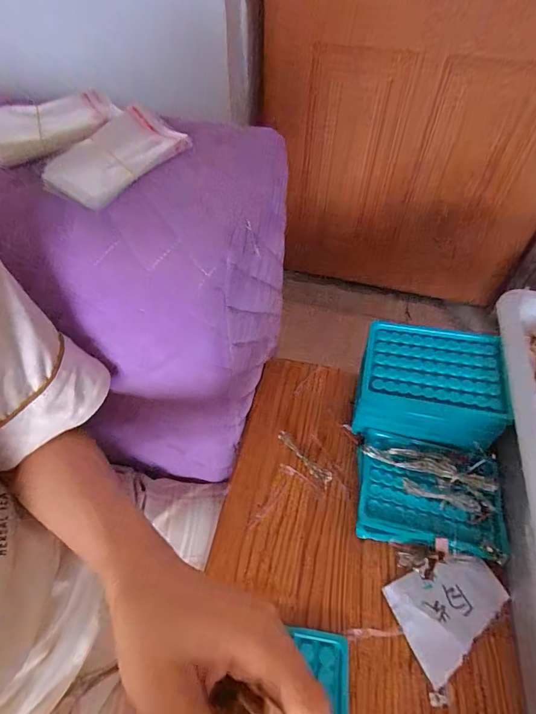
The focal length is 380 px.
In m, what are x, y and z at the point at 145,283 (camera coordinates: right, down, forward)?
(-0.088, -0.053, 0.273)

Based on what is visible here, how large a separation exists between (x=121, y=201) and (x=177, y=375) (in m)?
0.14

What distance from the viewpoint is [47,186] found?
29.1 centimetres

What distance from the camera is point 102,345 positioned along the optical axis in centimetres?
32.4

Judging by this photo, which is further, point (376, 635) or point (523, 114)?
point (523, 114)

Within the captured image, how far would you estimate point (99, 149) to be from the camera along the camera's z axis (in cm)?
30.1

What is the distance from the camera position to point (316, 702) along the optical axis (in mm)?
144

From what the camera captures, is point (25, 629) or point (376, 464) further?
point (376, 464)

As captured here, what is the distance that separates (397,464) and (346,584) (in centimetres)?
11.8

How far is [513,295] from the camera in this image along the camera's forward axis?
0.38 meters

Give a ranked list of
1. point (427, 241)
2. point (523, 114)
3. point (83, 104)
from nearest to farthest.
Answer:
point (83, 104), point (523, 114), point (427, 241)

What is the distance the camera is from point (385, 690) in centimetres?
28.7

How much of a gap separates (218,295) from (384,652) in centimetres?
31.0

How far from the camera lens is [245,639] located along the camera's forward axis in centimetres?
15.8

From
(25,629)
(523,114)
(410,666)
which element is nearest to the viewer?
(25,629)

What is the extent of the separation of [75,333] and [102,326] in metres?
0.03

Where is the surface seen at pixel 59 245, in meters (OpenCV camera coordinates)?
(-0.155, -0.083, 0.280)

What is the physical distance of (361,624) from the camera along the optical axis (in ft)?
1.03

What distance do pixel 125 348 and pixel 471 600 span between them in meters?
0.36

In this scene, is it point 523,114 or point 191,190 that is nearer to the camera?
point 191,190

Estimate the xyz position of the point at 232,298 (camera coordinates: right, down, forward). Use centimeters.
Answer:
(-2.8, -4.6, 29.3)

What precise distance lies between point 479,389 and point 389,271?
3.528ft

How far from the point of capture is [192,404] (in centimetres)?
34.8
